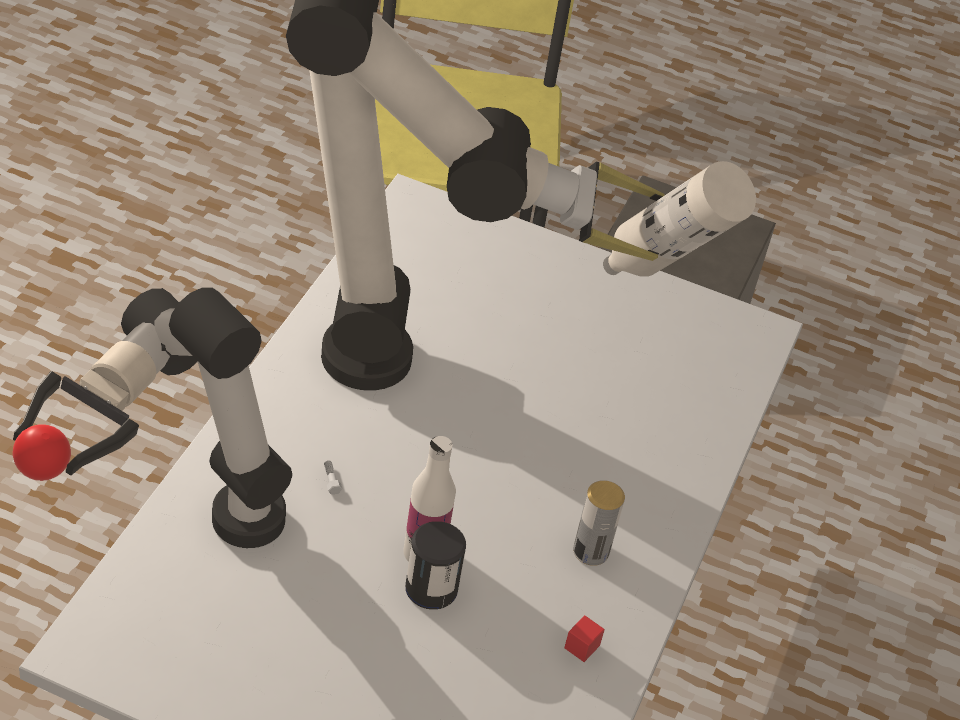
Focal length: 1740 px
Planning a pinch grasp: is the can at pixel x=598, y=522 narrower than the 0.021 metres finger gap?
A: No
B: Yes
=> A: No
